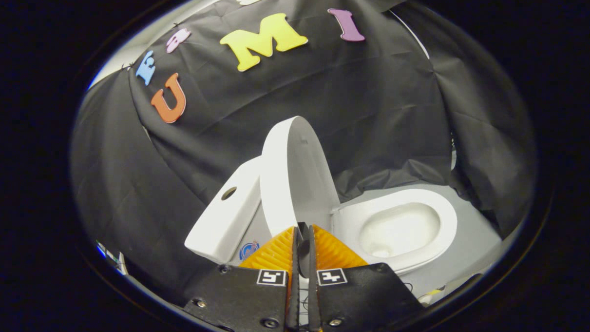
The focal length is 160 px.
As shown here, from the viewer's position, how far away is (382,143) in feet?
3.025

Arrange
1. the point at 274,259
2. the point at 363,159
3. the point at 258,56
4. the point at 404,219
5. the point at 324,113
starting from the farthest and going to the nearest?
1. the point at 363,159
2. the point at 324,113
3. the point at 258,56
4. the point at 404,219
5. the point at 274,259

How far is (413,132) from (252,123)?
98.7cm

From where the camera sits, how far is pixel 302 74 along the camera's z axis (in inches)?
26.41

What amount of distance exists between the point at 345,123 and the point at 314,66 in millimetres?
417

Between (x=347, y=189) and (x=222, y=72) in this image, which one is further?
(x=347, y=189)

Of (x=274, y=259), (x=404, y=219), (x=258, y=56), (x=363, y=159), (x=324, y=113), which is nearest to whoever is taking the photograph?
(x=274, y=259)

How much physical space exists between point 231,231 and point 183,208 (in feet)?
2.972

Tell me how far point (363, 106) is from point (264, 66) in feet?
1.991

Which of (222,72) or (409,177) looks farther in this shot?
(409,177)

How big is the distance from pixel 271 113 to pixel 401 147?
34.08 inches

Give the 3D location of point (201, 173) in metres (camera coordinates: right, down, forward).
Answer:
(-0.615, 0.055, 0.897)

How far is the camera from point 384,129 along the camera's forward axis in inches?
33.88

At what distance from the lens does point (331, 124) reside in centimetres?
85.5

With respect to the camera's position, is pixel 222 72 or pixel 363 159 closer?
pixel 222 72

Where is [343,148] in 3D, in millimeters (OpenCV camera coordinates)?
(308, -128, 959)

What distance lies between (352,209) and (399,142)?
28.08 inches

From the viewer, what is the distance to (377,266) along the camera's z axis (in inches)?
2.38

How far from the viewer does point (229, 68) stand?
1.957ft

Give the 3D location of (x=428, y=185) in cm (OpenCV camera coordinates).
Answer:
(90.4, 15.7, 77.0)

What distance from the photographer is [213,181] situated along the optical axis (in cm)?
94.3

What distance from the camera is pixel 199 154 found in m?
0.839

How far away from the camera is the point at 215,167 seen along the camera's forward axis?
90.1 cm
